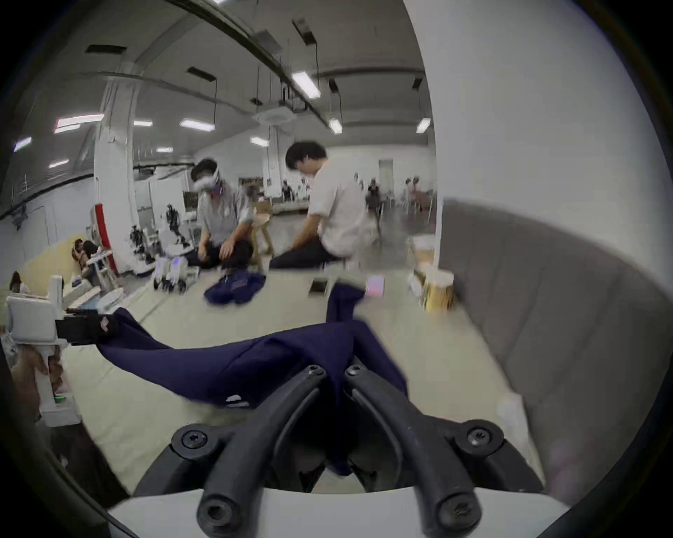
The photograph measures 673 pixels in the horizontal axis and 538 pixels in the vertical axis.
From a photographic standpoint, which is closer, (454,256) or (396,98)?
(454,256)

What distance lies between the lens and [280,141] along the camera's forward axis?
7.455 meters

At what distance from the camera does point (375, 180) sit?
25.493ft

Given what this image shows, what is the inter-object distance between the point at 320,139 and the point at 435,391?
9098 mm

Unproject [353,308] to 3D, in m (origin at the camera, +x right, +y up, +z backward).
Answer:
(0.058, -0.137, -0.690)

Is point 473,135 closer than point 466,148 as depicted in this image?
Yes

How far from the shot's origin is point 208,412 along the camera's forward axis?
0.312m

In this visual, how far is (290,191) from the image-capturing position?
27.227 ft

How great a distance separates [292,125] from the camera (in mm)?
7103

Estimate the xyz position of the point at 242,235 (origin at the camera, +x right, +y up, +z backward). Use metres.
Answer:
(-0.693, 0.250, -1.347)

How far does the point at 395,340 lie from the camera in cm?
52.3

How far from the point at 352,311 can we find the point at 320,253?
53.3 centimetres

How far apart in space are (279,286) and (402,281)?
564 millimetres

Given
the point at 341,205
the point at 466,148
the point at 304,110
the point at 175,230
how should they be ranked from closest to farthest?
the point at 466,148, the point at 341,205, the point at 175,230, the point at 304,110

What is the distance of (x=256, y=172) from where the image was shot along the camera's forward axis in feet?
26.392

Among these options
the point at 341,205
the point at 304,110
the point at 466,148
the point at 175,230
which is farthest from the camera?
the point at 304,110

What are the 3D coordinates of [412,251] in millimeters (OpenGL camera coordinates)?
(1037, 248, -2611)

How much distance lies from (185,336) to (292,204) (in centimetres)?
805.2

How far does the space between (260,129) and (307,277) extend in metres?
9.495

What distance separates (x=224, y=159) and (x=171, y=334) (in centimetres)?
1026.7

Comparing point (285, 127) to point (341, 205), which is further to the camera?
point (285, 127)

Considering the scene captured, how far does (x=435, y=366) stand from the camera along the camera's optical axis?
0.416 m

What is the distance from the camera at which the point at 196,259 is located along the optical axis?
49.95 inches
